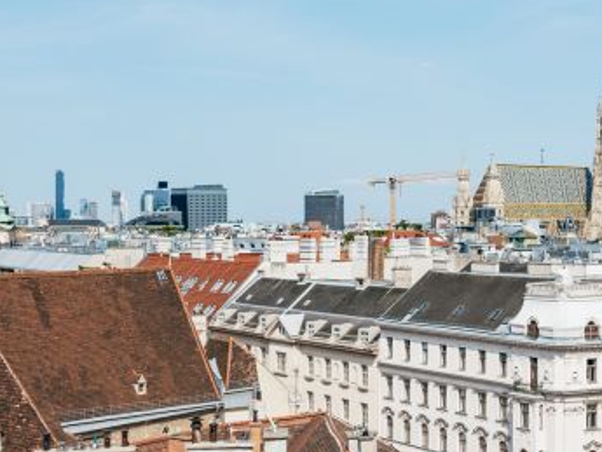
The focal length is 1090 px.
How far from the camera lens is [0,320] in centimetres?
4566

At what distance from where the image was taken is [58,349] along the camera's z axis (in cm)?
4593

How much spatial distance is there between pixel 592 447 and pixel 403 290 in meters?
22.5

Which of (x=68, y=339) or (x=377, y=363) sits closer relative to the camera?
(x=68, y=339)

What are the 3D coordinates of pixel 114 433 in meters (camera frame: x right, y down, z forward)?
(-7.07, 8.03, 43.64)

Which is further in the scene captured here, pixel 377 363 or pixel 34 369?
pixel 377 363

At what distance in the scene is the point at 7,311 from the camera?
46.5 m

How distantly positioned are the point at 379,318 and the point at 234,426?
3294 centimetres

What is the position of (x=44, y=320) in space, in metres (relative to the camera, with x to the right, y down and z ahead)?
(-10.47, 3.92, 47.31)

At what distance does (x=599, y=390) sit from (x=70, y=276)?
28.0 meters

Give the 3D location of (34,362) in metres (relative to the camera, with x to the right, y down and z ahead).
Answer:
(-10.17, 5.28, 44.20)

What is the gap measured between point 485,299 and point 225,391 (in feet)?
71.2

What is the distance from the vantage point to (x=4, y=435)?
34506 millimetres

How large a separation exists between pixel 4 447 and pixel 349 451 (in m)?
11.5

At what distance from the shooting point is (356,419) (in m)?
75.8

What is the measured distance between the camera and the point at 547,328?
58592 mm

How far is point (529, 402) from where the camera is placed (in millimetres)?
57842

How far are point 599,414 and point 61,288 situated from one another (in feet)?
93.9

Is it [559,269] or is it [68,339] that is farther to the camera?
[559,269]

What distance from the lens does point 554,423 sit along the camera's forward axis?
188 ft

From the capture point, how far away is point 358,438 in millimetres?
44710
